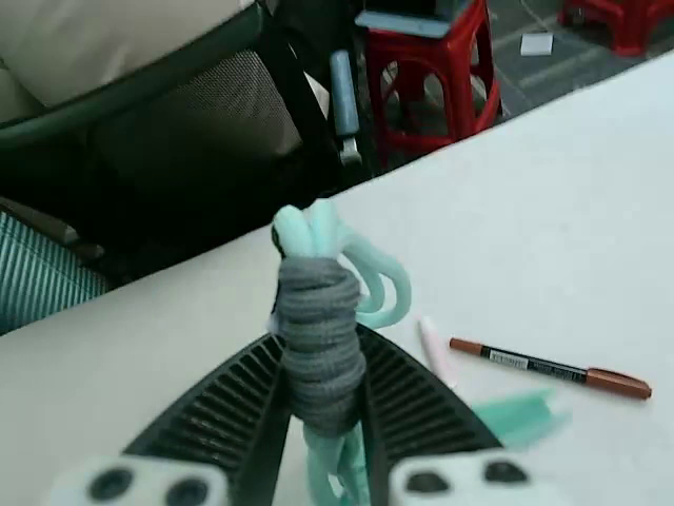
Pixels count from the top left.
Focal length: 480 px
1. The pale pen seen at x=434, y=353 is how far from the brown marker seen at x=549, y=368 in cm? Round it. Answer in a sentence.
The straight-line distance between the brown marker seen at x=549, y=368 and the pale pen seen at x=434, y=353 is 8 cm.
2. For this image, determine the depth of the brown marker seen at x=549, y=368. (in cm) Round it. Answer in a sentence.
From the viewpoint of this photo, the brown marker seen at x=549, y=368 is 35 cm away.
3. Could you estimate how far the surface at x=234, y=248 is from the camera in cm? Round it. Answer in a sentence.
The surface at x=234, y=248 is at a depth of 49 cm.
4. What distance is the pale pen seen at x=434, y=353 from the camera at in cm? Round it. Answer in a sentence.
From the look of it, the pale pen seen at x=434, y=353 is 38 cm from the camera.
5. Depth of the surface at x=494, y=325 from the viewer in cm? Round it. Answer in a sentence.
The distance from the camera to the surface at x=494, y=325 comes out to 37 cm.
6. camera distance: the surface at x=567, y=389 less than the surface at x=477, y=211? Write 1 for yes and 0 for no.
1
